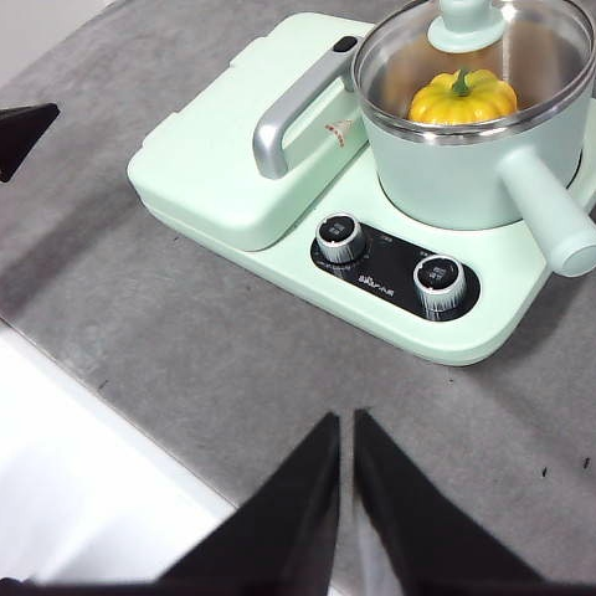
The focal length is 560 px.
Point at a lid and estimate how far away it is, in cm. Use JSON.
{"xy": [545, 49], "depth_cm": 39.1}
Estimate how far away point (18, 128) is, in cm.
46.5
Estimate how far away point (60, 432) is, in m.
0.45
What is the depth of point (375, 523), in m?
0.09
